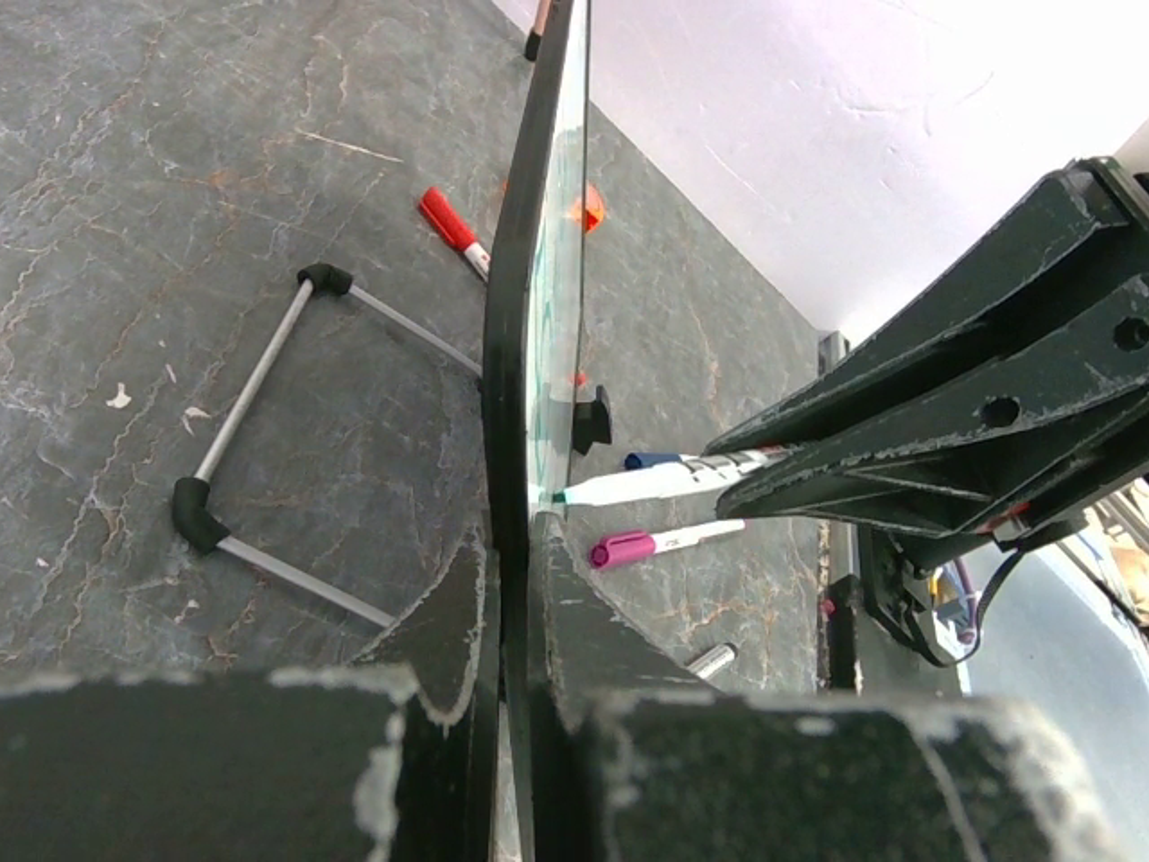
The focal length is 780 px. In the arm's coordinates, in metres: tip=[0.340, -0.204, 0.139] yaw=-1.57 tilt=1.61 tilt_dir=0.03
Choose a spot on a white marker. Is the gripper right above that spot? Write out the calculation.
White marker: pixel (704, 474)
Going straight down, the gripper lands at: (268, 745)
Offset right in the image ≈ 0.075 m
Offset up in the image ≈ 0.058 m
Image right, in the arm's axes = (cos(yaw), sin(yaw)) = (cos(-1.57), sin(-1.57)) = (0.001, -1.000)
Image up, in the arm's axes = (-sin(yaw), cos(yaw)) = (1.000, 0.001)
Move = offset right × image right + offset up × image up = 0.075 × (0.001, -1.000) + 0.058 × (1.000, 0.001) = (0.058, -0.075) m
New position = tip + move = (0.340, -0.204) + (0.058, -0.075) = (0.398, -0.279) m
Distance to move = √(0.058² + (-0.075)²) = 0.095 m
Lined up (within 0.02 m)? 0.095 ≥ 0.02, so no
